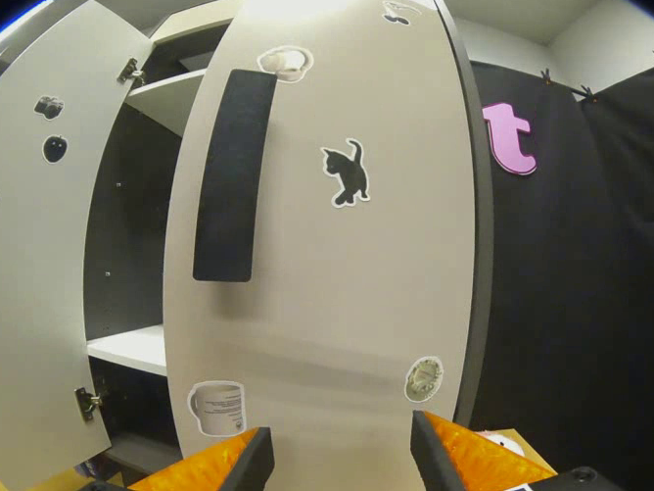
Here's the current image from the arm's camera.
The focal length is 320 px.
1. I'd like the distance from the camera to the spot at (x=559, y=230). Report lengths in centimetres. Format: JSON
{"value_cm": 76.2}
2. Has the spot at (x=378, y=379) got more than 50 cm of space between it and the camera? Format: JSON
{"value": false}
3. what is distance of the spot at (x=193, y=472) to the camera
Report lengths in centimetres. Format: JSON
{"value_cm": 8.0}
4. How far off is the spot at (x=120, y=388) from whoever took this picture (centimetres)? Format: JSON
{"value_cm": 39.5}
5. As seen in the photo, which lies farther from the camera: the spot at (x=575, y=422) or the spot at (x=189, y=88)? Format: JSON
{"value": "spot at (x=575, y=422)"}
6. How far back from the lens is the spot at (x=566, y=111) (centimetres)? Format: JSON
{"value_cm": 83.3}
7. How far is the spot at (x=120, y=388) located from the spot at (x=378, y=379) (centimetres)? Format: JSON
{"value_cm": 45.4}
